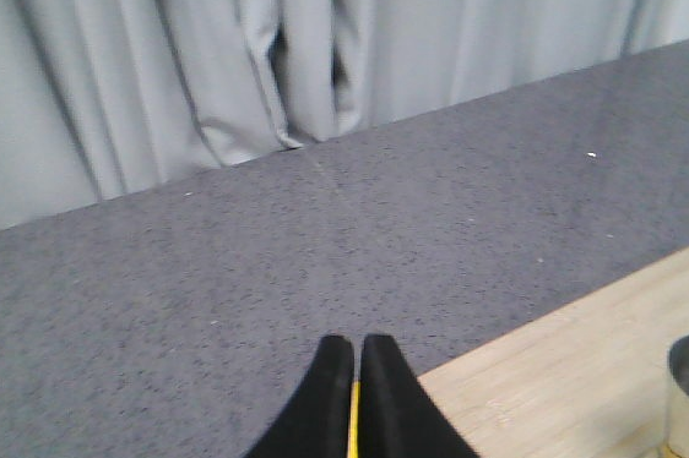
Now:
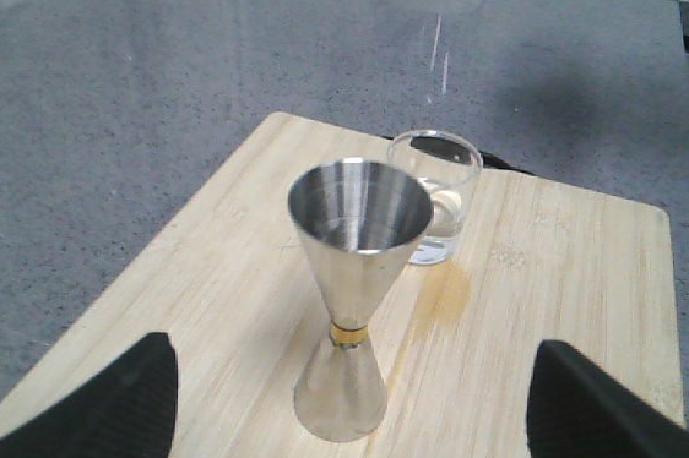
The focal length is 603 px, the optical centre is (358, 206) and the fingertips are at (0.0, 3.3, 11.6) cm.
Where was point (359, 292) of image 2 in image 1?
out of view
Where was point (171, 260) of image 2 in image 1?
[563, 331]
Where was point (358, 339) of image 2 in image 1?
out of view
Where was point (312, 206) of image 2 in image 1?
[685, 357]
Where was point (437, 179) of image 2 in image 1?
out of view
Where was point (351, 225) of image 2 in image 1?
out of view
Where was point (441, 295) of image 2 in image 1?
out of view
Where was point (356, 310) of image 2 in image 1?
[687, 443]
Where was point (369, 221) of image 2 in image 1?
out of view
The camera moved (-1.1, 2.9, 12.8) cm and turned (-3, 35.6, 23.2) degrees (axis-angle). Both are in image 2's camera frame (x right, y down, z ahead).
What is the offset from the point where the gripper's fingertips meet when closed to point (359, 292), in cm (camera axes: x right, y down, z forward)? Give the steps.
Same point in image 1: out of view, so can't triangulate
Depth: about 19.8 cm
Right of the camera = (x - centre x) * depth / focal length = (359 - 358) * 19.8 / 603 = 0.0 cm
Down from the camera = (y - centre y) * depth / focal length = (292 - 206) * 19.8 / 603 = 2.8 cm
Offset = (right, down, depth) - fingertips = (0.0, 2.8, 19.8) - (0.0, 3.3, 11.6) = (0.0, -0.5, 8.2) cm
If I closed now, would that point be between the fingertips? no
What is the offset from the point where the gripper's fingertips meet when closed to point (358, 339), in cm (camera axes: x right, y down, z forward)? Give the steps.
Same point in image 1: out of view, so can't triangulate
Depth: about 22.9 cm
Right of the camera = (x - centre x) * depth / focal length = (358 - 358) * 22.9 / 603 = 0.0 cm
Down from the camera = (y - centre y) * depth / focal length = (339 - 206) * 22.9 / 603 = 5.1 cm
Offset = (right, down, depth) - fingertips = (0.0, 5.1, 22.9) - (0.0, 3.3, 11.6) = (0.0, 1.8, 11.3) cm
If I closed now, would that point be between the fingertips? no
